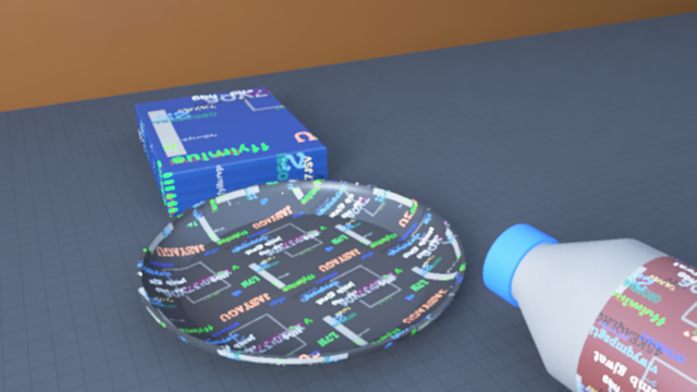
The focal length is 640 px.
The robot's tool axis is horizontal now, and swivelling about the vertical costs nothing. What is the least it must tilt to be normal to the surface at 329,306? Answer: Roughly 90°
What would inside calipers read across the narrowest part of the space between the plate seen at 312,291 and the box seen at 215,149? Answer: Roughly 1.1 centimetres
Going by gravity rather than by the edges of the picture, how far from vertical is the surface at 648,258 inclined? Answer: Roughly 86°
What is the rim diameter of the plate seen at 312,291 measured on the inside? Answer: Roughly 14.0 centimetres
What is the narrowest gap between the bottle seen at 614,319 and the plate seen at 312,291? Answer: Roughly 1.2 centimetres
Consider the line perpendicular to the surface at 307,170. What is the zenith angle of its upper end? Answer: Roughly 90°
